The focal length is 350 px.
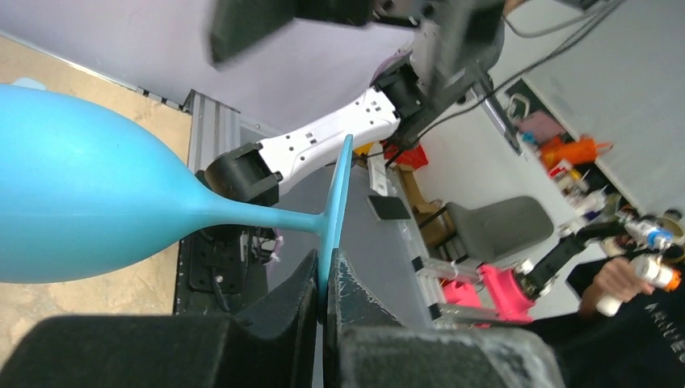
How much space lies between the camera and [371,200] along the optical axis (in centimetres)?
82.2

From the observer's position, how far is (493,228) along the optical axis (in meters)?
2.336

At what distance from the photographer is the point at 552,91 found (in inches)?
103.87

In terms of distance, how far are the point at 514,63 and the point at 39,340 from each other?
3045 mm

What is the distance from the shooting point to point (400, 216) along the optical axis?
2.873 feet

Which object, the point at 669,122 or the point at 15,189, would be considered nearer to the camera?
the point at 15,189

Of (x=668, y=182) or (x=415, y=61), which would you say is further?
(x=668, y=182)

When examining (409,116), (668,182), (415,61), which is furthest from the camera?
(668,182)

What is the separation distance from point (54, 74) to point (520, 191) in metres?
2.483

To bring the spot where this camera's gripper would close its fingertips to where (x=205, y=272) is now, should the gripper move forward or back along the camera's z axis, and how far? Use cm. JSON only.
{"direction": "forward", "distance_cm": 29.9}

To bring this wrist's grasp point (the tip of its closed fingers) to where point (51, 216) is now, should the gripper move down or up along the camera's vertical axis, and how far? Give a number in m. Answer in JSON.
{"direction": "up", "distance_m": 0.019}

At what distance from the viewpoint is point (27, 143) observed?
110mm

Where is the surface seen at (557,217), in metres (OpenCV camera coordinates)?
(1.317, 0.122, 2.158)

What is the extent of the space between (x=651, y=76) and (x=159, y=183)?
2.998 m

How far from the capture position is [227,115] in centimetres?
67.2

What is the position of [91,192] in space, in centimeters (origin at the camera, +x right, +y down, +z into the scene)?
(-8.6, -0.2, 11.5)

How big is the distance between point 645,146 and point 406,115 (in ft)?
8.063

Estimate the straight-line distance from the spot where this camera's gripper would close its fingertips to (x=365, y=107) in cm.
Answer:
34.5

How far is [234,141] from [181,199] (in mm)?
545

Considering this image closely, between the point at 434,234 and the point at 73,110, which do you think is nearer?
the point at 73,110

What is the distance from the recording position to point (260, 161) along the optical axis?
16.15 inches

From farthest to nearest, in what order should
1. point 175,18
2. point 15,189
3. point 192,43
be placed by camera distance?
point 192,43 > point 175,18 > point 15,189

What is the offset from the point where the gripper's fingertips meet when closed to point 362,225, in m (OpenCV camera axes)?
(0.040, 0.035, 0.604)

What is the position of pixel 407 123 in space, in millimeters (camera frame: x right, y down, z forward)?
(84, -104, 486)

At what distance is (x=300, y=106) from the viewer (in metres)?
0.712

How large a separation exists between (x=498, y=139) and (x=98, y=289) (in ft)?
8.787

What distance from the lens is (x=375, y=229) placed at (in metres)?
0.778
